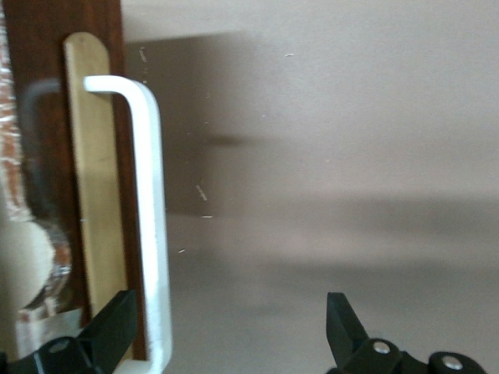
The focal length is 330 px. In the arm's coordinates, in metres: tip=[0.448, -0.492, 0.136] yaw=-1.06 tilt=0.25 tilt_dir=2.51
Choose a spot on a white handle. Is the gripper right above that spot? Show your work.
White handle: at (139, 97)
Where the gripper would land: (277, 214)
Offset right in the picture ≈ -0.038 m
Offset up in the picture ≈ 0.100 m
Picture right, in the arm's axes = (cos(yaw), sin(yaw)) = (cos(-1.06), sin(-1.06)) = (0.489, -0.872)
Picture up, in the arm's axes = (-sin(yaw), cos(yaw)) = (0.872, 0.489)
Move = offset right · picture right + offset up · picture up = -0.038 · (0.489, -0.872) + 0.100 · (0.872, 0.489) = (0.069, 0.082) m
New position = tip + move = (0.448, -0.492) + (0.069, 0.082) = (0.517, -0.410) m
Length of the move = √(0.069² + 0.082²) = 0.107 m
Lined up (within 0.02 m)? 0.107 ≥ 0.02, so no
